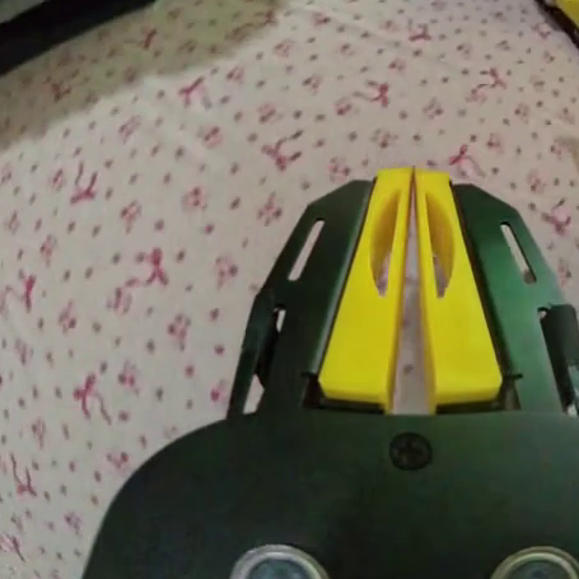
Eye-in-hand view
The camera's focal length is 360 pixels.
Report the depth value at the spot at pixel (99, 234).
11.1 inches
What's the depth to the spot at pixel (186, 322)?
10.5 inches
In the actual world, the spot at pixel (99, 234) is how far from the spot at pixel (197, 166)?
3.9 inches
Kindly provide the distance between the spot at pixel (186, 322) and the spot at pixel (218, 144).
5.6 inches
